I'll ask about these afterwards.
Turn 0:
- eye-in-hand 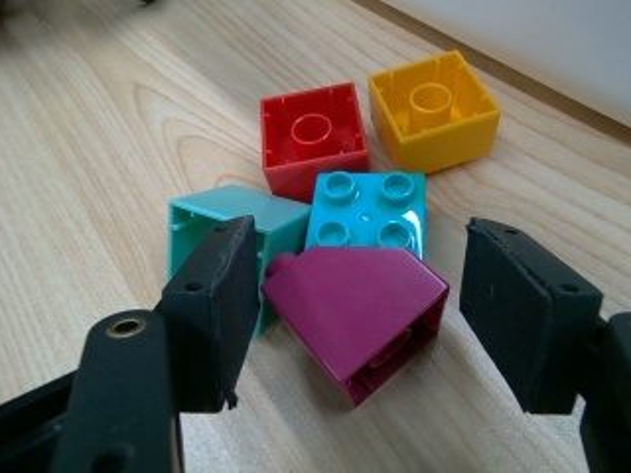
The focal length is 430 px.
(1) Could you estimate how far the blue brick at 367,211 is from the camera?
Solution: About 11.7 cm
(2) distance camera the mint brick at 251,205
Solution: About 12.2 cm
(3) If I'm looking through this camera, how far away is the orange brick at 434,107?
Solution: About 13.8 cm
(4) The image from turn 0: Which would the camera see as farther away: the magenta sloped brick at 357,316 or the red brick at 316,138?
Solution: The red brick
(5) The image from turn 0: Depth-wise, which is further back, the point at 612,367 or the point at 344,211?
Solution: The point at 344,211
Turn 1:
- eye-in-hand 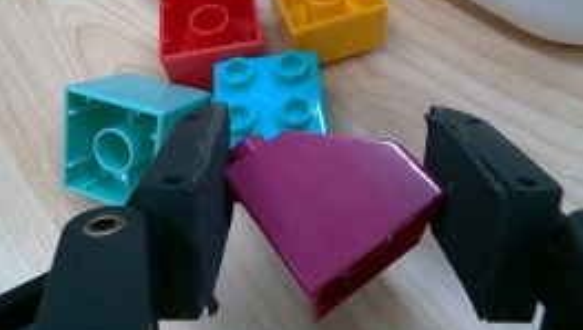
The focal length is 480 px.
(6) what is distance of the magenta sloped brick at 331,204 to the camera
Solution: About 9.2 cm
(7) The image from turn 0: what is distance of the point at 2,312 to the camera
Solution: About 14.5 cm
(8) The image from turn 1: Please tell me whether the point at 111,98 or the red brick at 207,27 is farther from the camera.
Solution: The red brick at 207,27
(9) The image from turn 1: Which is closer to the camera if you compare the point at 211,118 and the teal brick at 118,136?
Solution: The point at 211,118
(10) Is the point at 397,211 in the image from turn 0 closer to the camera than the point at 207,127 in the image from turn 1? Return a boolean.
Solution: False
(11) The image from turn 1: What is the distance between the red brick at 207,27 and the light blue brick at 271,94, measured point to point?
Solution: About 3.9 cm
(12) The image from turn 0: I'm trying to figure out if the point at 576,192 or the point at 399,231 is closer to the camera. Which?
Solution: The point at 399,231
